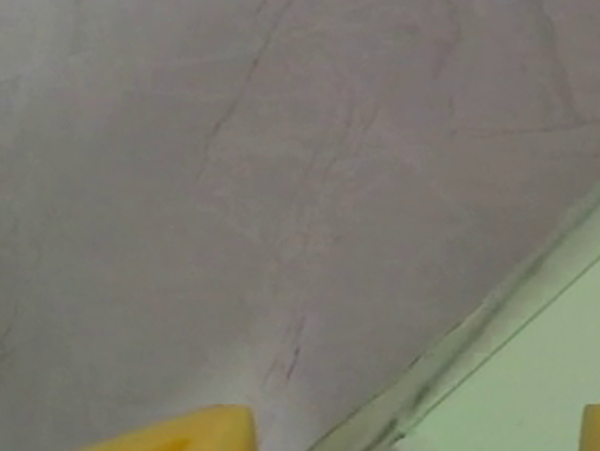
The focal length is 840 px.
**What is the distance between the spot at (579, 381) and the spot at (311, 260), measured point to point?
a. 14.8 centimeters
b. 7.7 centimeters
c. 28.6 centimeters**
b. 7.7 centimeters

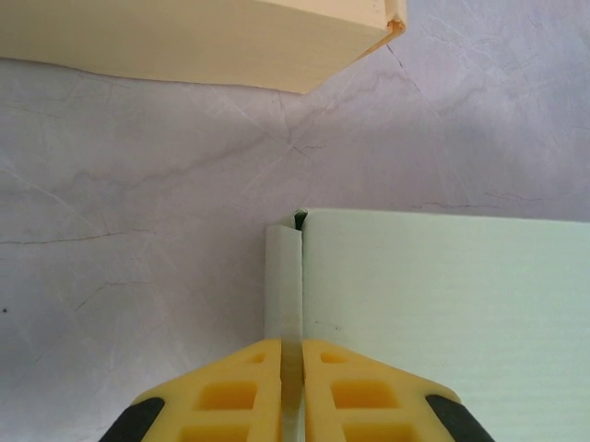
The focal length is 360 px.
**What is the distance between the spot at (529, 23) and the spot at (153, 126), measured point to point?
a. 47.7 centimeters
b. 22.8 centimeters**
b. 22.8 centimeters

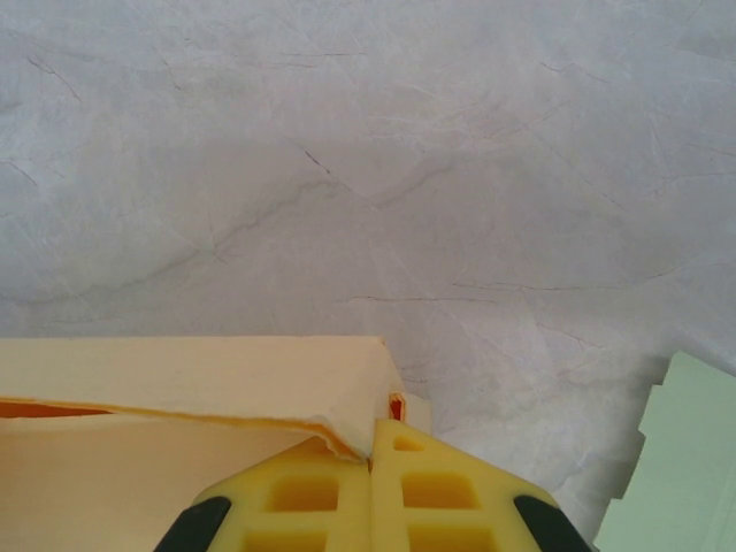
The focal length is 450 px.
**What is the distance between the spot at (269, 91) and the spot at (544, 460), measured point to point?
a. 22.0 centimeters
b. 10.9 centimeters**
a. 22.0 centimeters

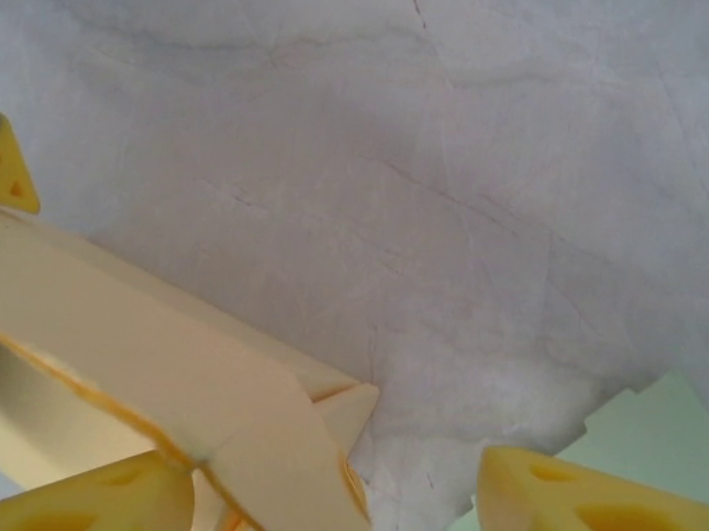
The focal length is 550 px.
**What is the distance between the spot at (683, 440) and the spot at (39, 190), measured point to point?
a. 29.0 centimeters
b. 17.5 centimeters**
a. 29.0 centimeters

